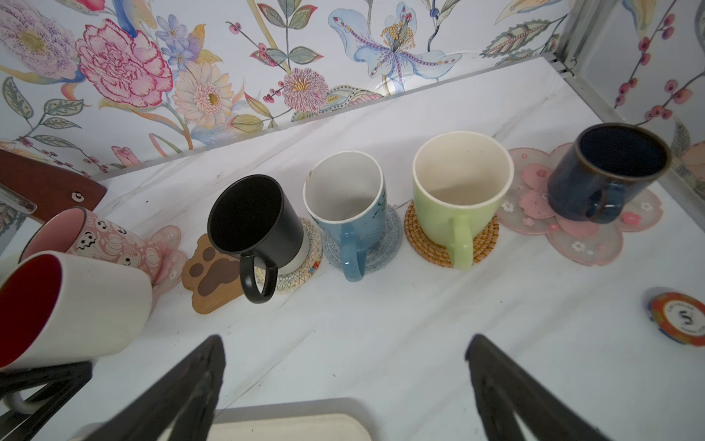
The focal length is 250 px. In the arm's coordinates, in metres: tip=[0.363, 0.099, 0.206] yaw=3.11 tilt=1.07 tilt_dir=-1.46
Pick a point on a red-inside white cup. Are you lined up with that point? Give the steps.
Red-inside white cup: pixel (72, 305)
Going straight down, the gripper lands at: (389, 370)
Error right in the picture ≈ -0.238 m
Error up in the picture ≈ 0.040 m
Picture right, in the arm's axes = (cos(yaw), sin(yaw)) = (cos(3.11), sin(3.11)) = (-1.000, 0.032)
Picture up, in the arm's axes = (-sin(yaw), cos(yaw)) = (-0.032, -1.000)
Move = error right * picture right + error up * picture up = -0.238 * (-1.000, 0.032) + 0.040 * (-0.032, -1.000) = (0.237, -0.048) m
New position = tip + move = (0.363, 0.099) + (0.237, -0.048) = (0.600, 0.051) m
Length of the move = sqrt(0.237^2 + (-0.048)^2) = 0.242 m
Lined up (within 0.02 m)? 0.242 >= 0.02, so no
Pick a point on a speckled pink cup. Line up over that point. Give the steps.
Speckled pink cup: pixel (103, 241)
Going straight down, the gripper lands at: (389, 370)
Error right in the picture ≈ -0.335 m
Error up in the picture ≈ 0.131 m
Picture right, in the arm's axes = (cos(yaw), sin(yaw)) = (cos(3.11), sin(3.11)) = (-1.000, 0.032)
Picture up, in the arm's axes = (-sin(yaw), cos(yaw)) = (-0.032, -1.000)
Move = error right * picture right + error up * picture up = -0.335 * (-1.000, 0.032) + 0.131 * (-0.032, -1.000) = (0.331, -0.142) m
New position = tip + move = (0.363, 0.099) + (0.331, -0.142) = (0.694, -0.043) m
Length of the move = sqrt(0.331^2 + (-0.142)^2) = 0.360 m
Lined up before moving (within 0.02 m)? 0.360 >= 0.02, so no
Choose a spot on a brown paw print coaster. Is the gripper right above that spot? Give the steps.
Brown paw print coaster: pixel (213, 275)
Going straight down, the gripper lands at: (389, 370)
Error right in the picture ≈ -0.238 m
Error up in the picture ≈ 0.113 m
Picture right, in the arm's axes = (cos(yaw), sin(yaw)) = (cos(3.11), sin(3.11)) = (-1.000, 0.032)
Picture up, in the arm's axes = (-sin(yaw), cos(yaw)) = (-0.032, -1.000)
Move = error right * picture right + error up * picture up = -0.238 * (-1.000, 0.032) + 0.113 * (-0.032, -1.000) = (0.234, -0.121) m
New position = tip + move = (0.363, 0.099) + (0.234, -0.121) = (0.597, -0.022) m
Length of the move = sqrt(0.234^2 + (-0.121)^2) = 0.263 m
Lined up (within 0.02 m)? 0.263 >= 0.02, so no
